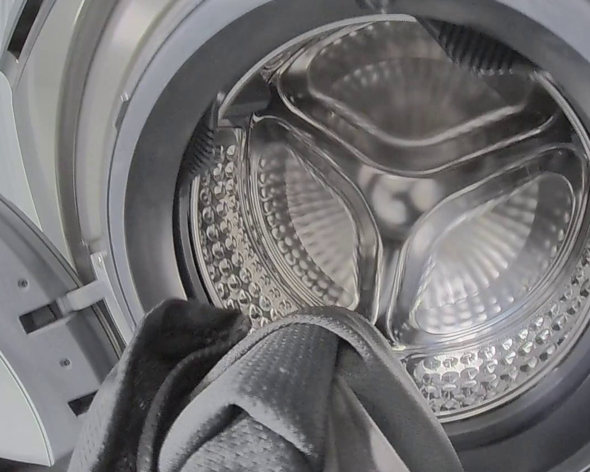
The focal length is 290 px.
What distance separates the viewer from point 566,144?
0.866 feet

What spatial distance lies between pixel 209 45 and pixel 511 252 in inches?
16.44

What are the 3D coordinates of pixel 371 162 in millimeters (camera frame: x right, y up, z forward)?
(102, 98, 373)

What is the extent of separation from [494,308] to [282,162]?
387mm

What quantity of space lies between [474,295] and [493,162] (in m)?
0.19

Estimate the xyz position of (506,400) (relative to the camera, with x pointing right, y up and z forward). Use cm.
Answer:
(16.2, -13.0, 17.8)

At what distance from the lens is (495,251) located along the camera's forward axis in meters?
0.35

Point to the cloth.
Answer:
(256, 447)

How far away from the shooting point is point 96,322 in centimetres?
21.6

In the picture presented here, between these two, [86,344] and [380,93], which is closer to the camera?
[86,344]

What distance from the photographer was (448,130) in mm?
323

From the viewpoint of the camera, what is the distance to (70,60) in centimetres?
14.8

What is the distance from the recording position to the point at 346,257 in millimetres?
450

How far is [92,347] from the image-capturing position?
8.01 inches

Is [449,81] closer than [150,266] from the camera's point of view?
No

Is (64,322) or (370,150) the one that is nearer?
(64,322)

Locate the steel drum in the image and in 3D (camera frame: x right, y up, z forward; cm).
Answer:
[434,232], at (18.8, 0.4, 37.0)

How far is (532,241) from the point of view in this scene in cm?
32.3
